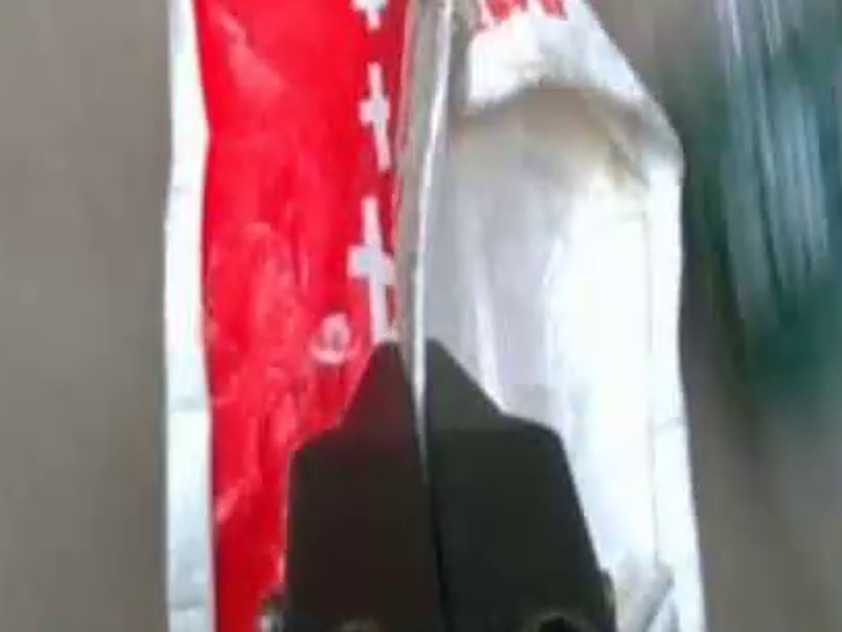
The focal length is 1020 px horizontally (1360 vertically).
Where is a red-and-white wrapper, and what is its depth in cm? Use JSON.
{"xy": [422, 149], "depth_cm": 14.3}
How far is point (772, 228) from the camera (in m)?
0.183
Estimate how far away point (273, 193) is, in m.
0.171
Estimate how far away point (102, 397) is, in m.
0.225
